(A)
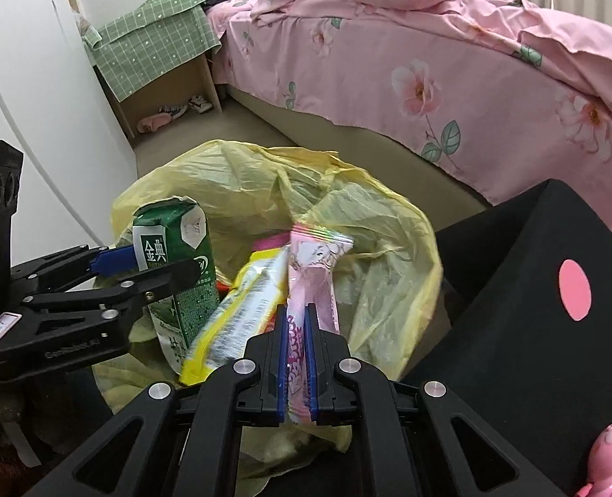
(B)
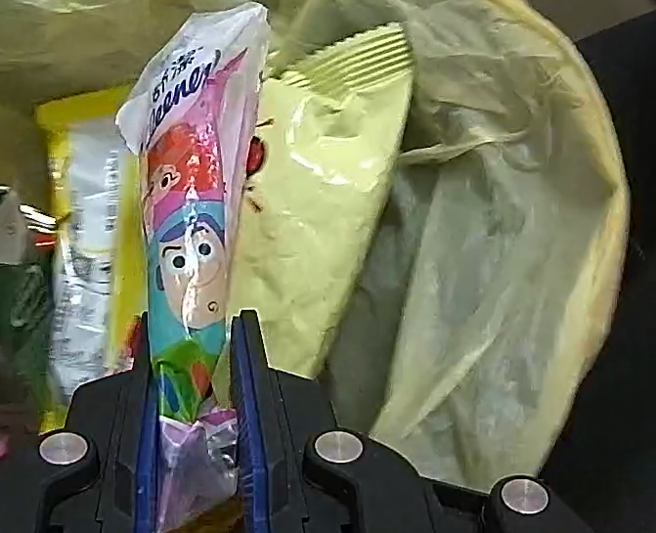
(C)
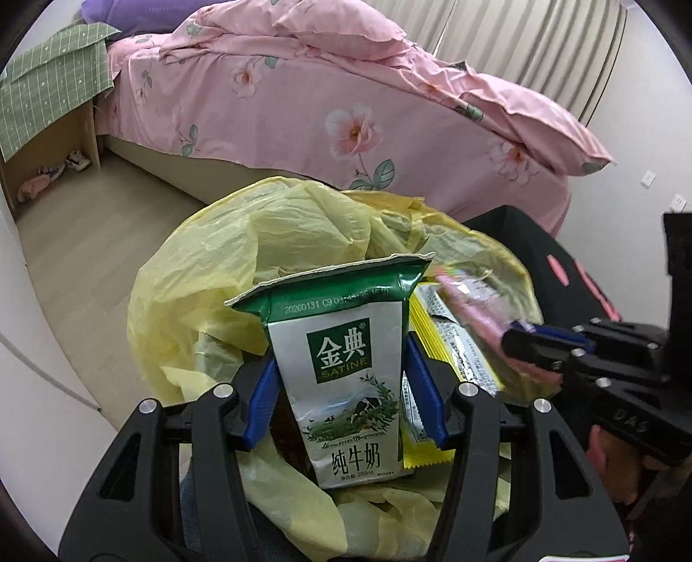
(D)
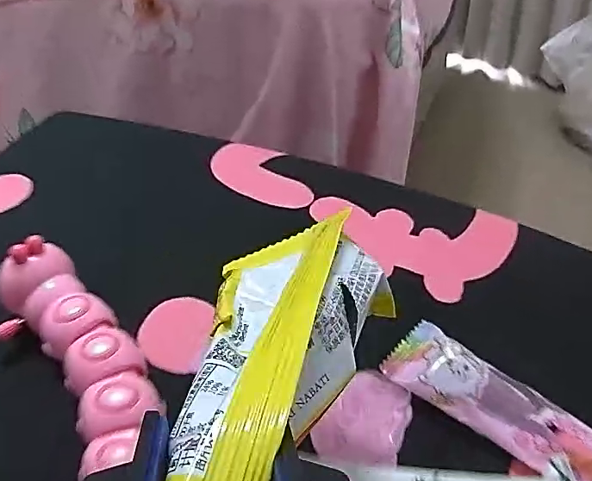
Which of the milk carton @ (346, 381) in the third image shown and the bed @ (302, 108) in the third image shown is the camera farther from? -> The bed.
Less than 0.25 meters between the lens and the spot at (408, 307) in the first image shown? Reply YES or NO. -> YES.
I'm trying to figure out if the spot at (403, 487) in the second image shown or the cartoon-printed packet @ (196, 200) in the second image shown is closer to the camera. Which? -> The spot at (403, 487) in the second image shown.
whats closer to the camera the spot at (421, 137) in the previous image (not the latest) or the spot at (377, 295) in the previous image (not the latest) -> The spot at (377, 295) in the previous image (not the latest).
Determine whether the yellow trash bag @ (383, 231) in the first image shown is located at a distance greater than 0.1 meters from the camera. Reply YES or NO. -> YES.
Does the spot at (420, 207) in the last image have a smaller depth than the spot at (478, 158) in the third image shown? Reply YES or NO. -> YES.
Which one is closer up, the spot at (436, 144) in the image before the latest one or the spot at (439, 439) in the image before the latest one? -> The spot at (439, 439) in the image before the latest one.
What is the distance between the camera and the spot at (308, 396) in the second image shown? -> 0.099 meters.
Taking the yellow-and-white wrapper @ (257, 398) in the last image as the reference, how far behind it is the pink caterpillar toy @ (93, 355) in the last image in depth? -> 0.083 meters.
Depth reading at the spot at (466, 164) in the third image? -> 0.426 meters.
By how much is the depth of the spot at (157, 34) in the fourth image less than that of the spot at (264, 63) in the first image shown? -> 0.346 meters.
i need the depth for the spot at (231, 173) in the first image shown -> 0.205 meters.
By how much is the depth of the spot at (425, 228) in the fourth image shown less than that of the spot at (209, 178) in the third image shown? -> 0.382 meters.
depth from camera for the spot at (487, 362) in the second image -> 0.105 meters.
